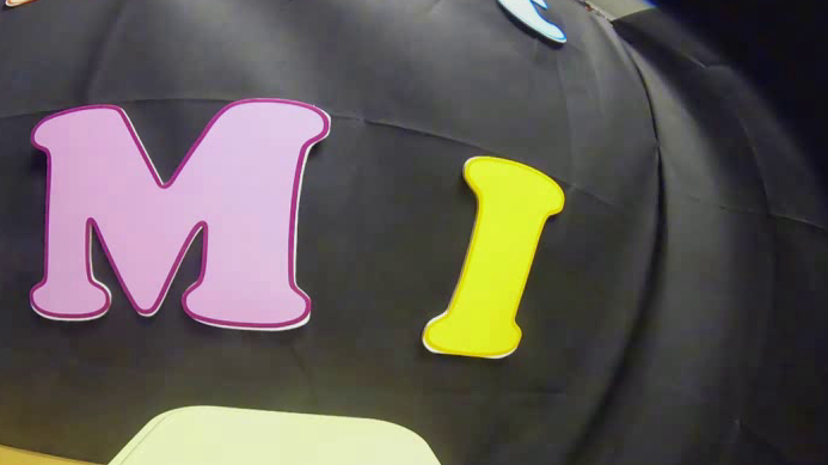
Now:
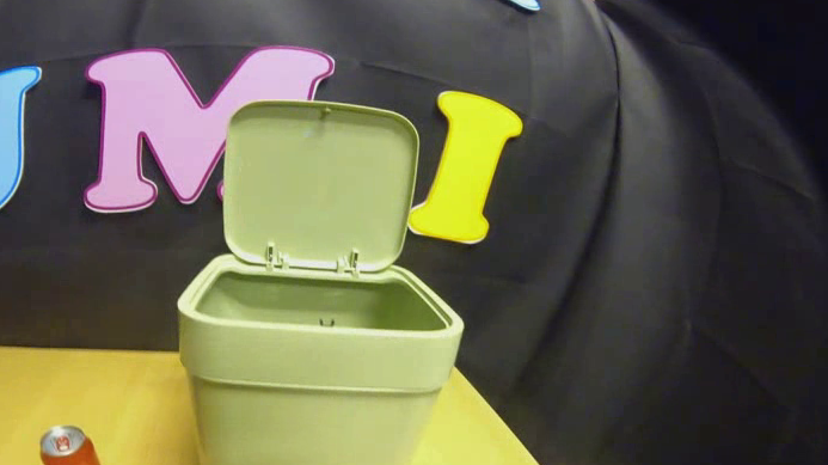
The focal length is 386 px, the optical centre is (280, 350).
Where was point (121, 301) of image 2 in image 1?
[83, 416]
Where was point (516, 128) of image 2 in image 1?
[557, 202]
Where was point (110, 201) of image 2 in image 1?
[58, 306]
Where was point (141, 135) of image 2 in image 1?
[90, 223]
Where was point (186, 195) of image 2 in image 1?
[145, 305]
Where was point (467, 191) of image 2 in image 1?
[498, 291]
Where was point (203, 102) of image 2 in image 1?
[164, 178]
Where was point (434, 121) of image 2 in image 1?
[459, 197]
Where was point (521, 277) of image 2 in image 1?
[555, 387]
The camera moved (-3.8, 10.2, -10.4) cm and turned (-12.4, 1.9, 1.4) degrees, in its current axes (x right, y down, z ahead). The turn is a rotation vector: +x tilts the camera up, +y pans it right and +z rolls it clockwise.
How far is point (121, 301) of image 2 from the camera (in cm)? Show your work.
In image 1: (83, 416)
Lens distortion: too large to triangulate
Depth ≈ 61.4 cm
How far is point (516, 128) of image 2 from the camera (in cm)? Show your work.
In image 1: (557, 202)
Lens distortion: too large to triangulate
Depth ≈ 42.9 cm
